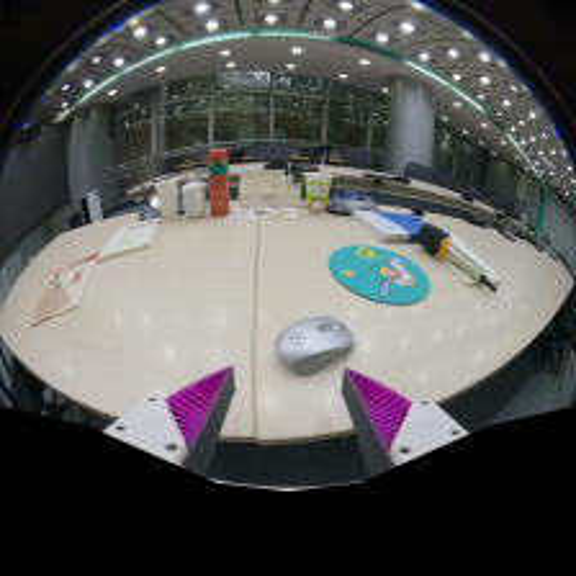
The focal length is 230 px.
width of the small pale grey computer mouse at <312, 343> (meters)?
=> ~0.061m
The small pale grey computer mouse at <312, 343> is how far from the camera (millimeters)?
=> ~244mm
